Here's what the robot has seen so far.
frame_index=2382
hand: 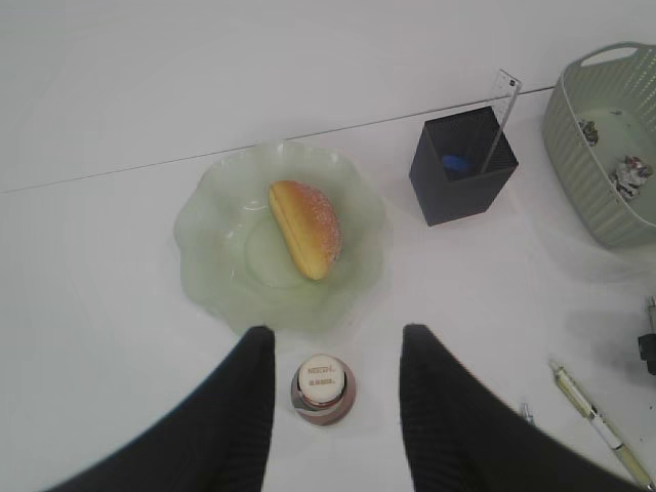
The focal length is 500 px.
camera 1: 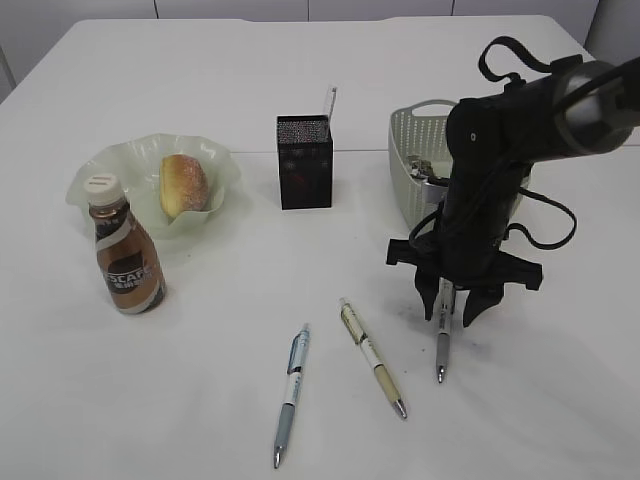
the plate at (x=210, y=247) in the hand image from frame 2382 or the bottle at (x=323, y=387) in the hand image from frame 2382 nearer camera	bottle
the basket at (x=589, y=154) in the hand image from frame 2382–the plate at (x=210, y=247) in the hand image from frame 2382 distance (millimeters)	396
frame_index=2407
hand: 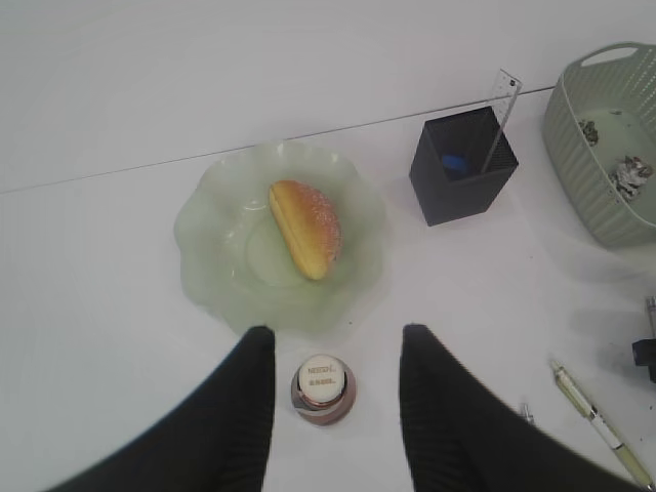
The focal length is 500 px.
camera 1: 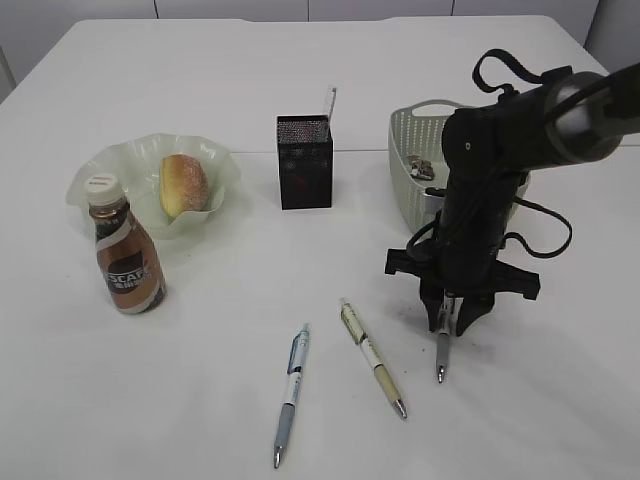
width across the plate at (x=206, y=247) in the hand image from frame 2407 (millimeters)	210
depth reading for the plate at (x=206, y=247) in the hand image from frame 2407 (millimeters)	527
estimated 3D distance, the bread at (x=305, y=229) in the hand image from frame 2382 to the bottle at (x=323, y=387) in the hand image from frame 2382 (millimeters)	191
